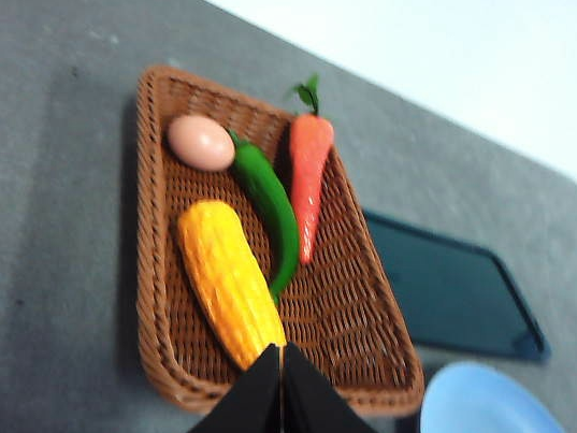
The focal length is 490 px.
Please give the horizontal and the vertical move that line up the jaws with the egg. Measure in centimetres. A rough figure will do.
Shift it 7cm to the left and 0cm up.

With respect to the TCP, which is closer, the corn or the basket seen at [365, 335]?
I'd say the corn.

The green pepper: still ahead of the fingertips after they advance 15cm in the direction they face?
yes

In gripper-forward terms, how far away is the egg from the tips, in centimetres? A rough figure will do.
Roughly 30cm ahead of the tips.

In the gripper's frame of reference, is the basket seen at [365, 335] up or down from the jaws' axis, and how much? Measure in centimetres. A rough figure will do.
It's 13cm down in the gripper's frame.

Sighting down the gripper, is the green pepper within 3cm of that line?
no

